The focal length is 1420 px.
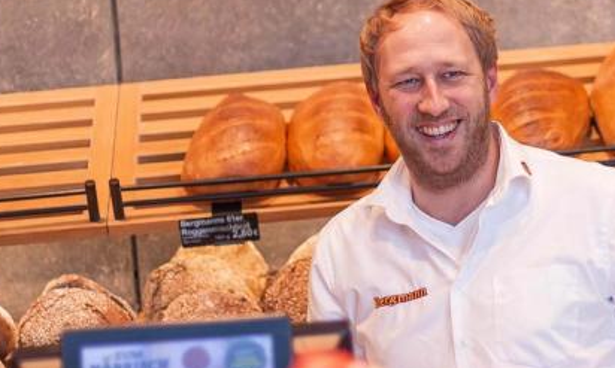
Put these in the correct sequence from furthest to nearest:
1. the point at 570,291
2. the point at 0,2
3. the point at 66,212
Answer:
the point at 0,2 → the point at 66,212 → the point at 570,291

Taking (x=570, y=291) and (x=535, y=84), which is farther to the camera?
(x=535, y=84)

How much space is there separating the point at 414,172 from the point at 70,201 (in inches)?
37.6

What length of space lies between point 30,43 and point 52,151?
17.2 inches

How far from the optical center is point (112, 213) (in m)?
2.95

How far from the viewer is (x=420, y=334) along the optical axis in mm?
2304

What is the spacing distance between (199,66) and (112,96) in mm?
268

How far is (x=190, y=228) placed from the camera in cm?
288

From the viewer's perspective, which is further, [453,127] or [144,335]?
[453,127]

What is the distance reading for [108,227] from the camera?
294 centimetres

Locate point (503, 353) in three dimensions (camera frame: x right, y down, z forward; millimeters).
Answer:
(309, 268, 2233)

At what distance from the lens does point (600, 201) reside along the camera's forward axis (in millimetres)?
2297

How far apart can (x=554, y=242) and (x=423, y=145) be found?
0.26 meters

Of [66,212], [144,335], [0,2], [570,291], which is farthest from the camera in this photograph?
[0,2]

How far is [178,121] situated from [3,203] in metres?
0.44

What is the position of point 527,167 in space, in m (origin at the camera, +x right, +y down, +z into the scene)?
(0.36, -0.03, 2.34)

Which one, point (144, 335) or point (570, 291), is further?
point (570, 291)

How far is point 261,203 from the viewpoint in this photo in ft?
9.91

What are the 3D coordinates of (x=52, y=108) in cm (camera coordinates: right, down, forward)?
(-59, -18, 331)

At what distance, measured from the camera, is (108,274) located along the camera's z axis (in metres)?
3.43

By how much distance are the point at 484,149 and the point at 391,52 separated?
8.6 inches

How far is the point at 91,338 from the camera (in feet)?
4.57

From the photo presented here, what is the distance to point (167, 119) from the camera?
128 inches
